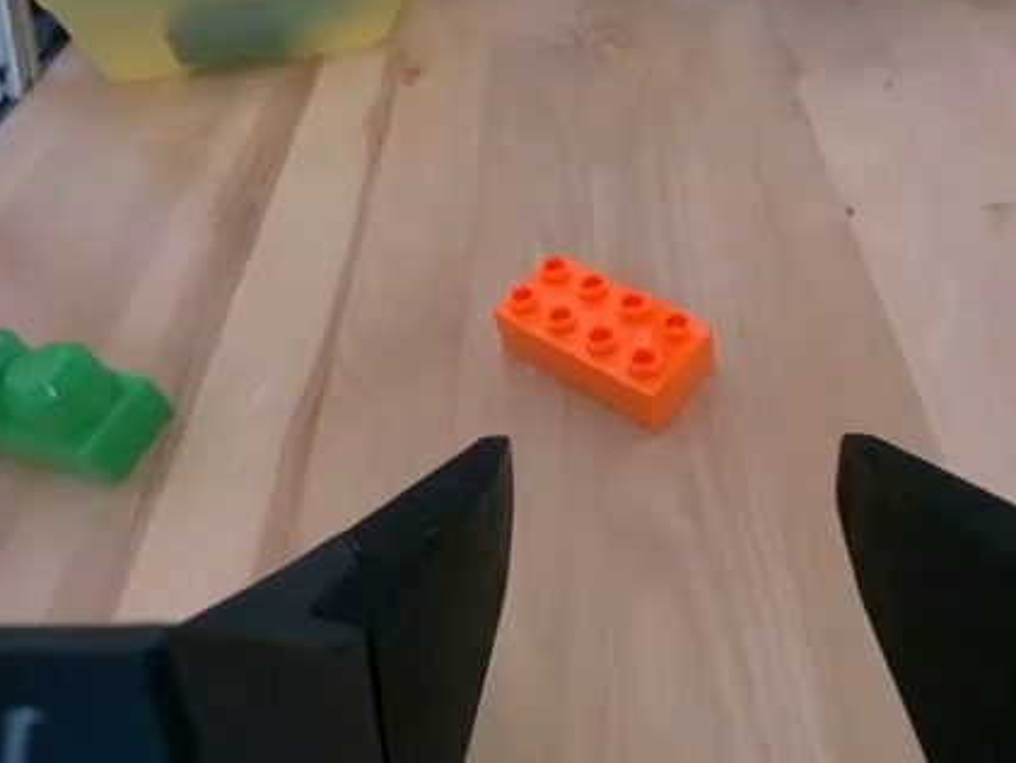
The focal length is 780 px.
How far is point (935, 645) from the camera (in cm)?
8.0
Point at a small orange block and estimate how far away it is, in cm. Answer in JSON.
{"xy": [611, 339], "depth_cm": 22.6}
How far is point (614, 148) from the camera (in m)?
0.326
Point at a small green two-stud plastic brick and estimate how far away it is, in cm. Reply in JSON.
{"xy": [59, 414], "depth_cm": 22.9}
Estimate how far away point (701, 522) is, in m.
0.208
